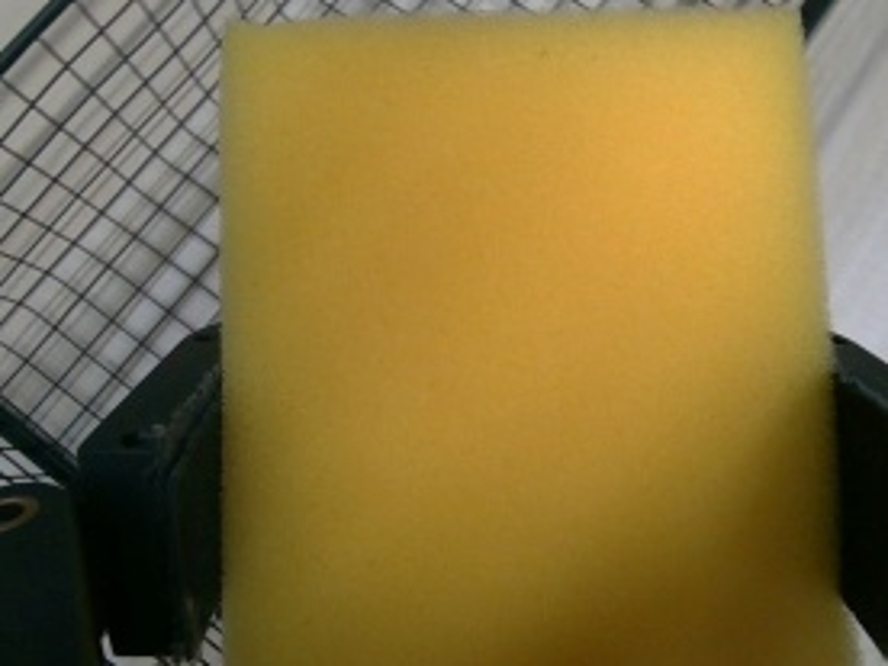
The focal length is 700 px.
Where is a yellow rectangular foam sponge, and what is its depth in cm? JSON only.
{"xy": [529, 493], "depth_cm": 7.3}
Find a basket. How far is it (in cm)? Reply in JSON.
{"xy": [8, 281], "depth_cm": 22.8}
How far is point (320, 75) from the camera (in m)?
0.076
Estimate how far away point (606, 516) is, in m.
0.073
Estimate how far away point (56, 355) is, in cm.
22.3
